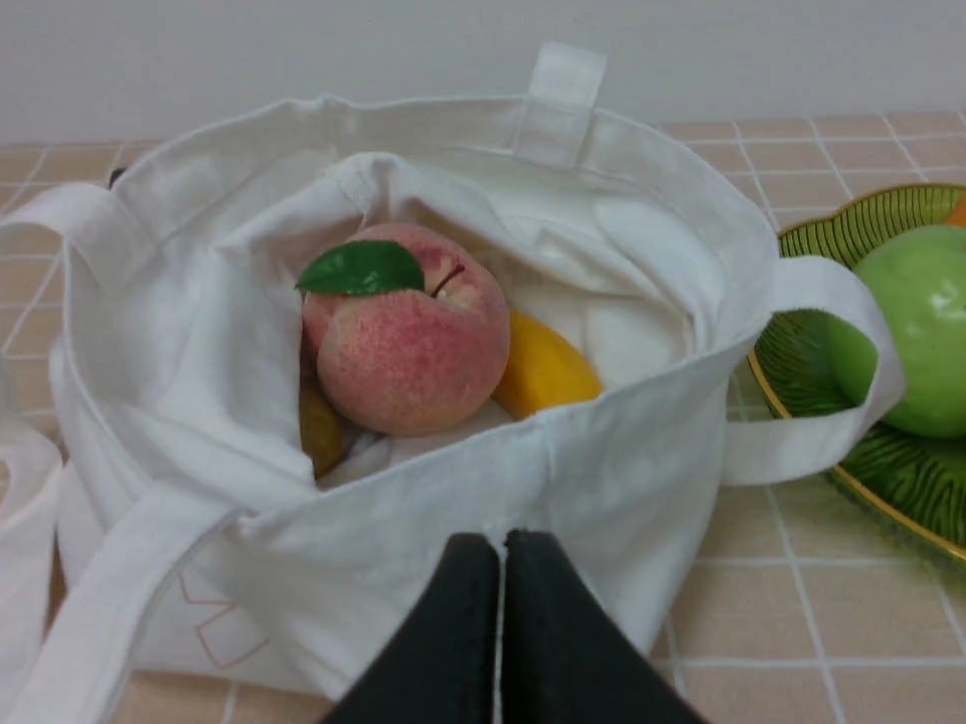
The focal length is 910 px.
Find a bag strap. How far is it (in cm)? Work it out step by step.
Pixel: (557, 102)
Opposite edges: (544, 164), (575, 48)
Size in the image = √((575 − 544)² + (164 − 48)²) = 120 px
True size ≈ 4.1 cm
Distance from the camera = focal length × true size / size in the image = 910 × 4.1 / 120 = 31.1 cm
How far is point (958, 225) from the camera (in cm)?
35.5
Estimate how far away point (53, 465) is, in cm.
35.3
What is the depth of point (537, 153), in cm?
33.2
